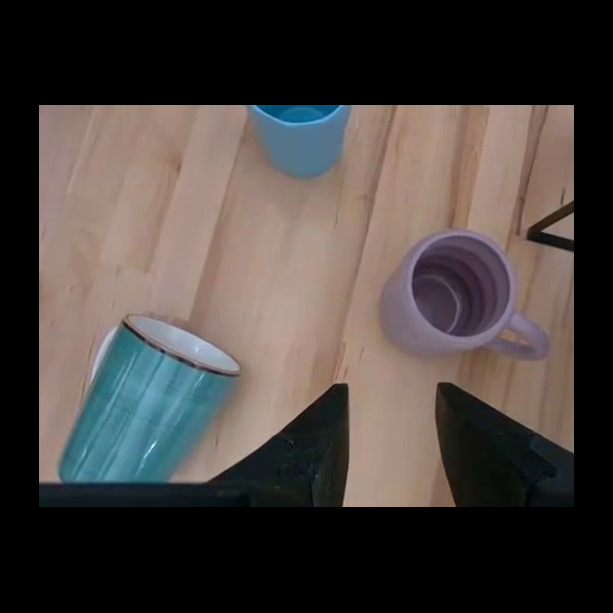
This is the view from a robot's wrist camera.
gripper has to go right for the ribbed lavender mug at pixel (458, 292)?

Yes

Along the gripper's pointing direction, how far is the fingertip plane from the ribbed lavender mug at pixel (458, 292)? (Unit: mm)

252

